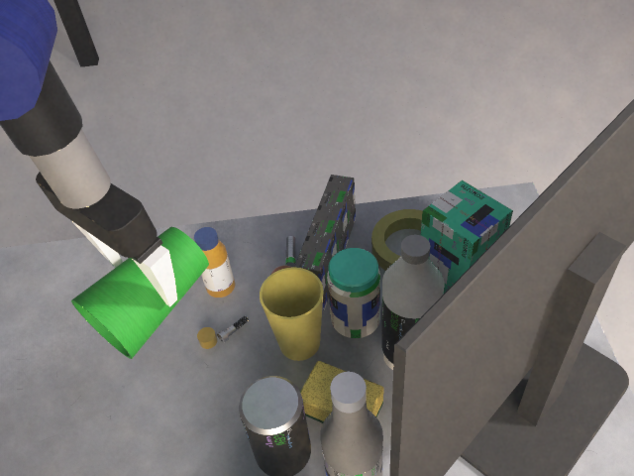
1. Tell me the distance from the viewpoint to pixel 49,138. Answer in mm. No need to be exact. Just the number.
419
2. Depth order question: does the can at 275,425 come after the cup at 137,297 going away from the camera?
yes
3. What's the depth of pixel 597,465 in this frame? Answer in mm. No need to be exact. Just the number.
711
